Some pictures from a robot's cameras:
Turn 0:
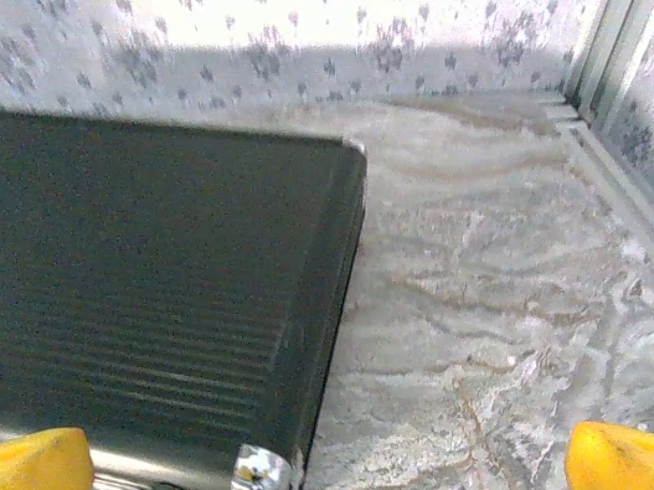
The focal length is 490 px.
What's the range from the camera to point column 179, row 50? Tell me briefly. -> Around 420 millimeters.
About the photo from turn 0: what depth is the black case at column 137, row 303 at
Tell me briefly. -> Estimated at 200 millimeters.
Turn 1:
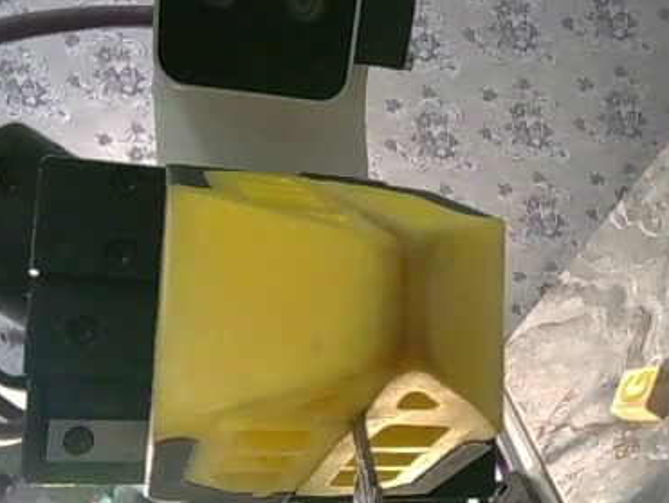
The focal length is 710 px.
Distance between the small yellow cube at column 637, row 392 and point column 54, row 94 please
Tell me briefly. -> Roughly 523 millimeters.
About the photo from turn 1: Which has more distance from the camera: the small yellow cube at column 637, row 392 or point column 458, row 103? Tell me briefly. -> Point column 458, row 103, by depth.
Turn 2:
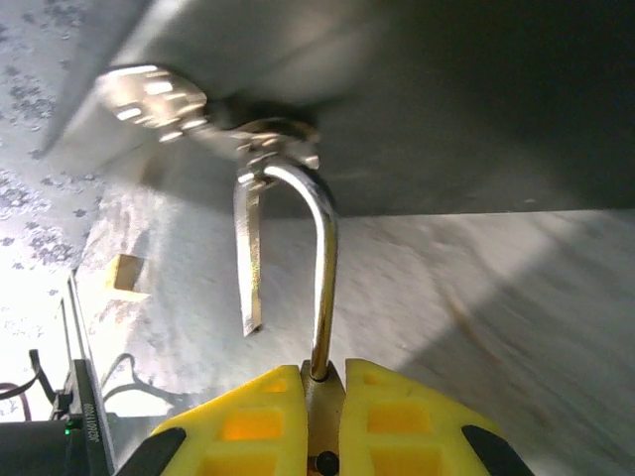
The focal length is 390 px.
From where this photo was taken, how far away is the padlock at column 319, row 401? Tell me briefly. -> I'd estimate 79 millimeters.
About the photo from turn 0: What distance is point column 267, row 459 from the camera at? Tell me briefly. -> That's 156 millimeters.
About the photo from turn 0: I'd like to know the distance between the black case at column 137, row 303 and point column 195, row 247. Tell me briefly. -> I'd say 37 millimeters.
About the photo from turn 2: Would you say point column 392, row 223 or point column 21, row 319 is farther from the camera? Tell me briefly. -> Point column 21, row 319.
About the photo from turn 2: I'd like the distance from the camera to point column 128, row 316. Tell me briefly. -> Depth: 293 millimeters.
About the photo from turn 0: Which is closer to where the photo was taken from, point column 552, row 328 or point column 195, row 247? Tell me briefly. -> Point column 195, row 247.
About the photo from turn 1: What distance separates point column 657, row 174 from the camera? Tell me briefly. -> It's 581 millimeters away.
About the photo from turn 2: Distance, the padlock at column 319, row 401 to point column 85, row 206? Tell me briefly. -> roughly 521 millimeters
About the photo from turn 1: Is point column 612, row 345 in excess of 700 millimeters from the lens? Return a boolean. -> False
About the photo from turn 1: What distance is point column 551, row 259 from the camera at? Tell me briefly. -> Roughly 642 millimeters.
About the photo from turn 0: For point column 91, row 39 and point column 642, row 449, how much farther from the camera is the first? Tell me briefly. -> My estimate is 332 millimeters.
